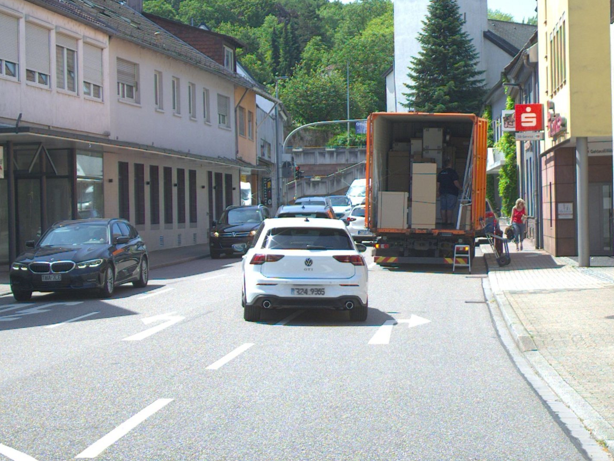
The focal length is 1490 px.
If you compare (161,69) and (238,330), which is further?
(161,69)

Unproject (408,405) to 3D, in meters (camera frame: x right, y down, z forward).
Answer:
(0.83, 1.41, 12.07)

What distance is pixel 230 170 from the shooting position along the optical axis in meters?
60.5

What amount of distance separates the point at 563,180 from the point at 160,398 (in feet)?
102

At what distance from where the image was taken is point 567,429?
34.7 feet

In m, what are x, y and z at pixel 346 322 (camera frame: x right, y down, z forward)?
(0.55, 1.28, 20.88)

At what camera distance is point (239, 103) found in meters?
63.2

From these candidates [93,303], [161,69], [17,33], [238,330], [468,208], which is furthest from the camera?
[161,69]

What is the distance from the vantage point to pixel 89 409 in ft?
37.8

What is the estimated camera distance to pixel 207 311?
2270 cm

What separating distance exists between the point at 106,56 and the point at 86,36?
2140 mm

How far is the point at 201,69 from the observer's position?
5590 cm

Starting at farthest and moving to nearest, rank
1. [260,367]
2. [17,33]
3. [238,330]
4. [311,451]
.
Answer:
1. [17,33]
2. [238,330]
3. [260,367]
4. [311,451]

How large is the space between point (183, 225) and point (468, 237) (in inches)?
693

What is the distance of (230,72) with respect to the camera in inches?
2281

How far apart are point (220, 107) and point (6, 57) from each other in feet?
79.7

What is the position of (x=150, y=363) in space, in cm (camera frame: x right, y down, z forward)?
(-160, 135, 1520)

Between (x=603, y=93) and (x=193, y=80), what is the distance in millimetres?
22539

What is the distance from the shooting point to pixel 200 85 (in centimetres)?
5579

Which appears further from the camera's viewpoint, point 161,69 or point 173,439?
point 161,69

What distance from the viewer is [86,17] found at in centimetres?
4104

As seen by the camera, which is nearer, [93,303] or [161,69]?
[93,303]

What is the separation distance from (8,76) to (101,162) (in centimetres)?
959
